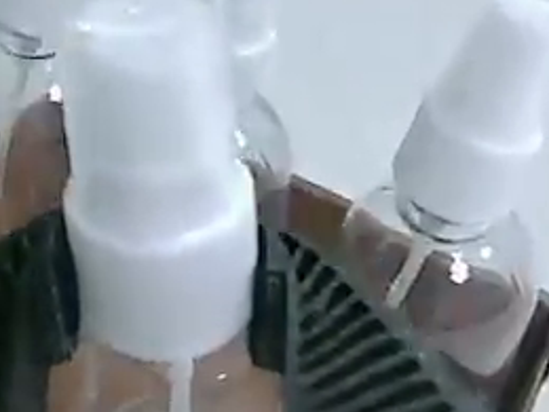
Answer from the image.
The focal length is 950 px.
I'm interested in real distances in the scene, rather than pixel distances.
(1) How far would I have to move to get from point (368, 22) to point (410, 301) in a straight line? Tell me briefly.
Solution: That's roughly 205 millimetres.
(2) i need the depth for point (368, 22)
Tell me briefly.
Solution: Point (368, 22) sits about 375 millimetres away.
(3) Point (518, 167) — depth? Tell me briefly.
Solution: It's 170 millimetres away.
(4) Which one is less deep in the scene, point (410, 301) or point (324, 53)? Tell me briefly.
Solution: Point (410, 301) is closest.
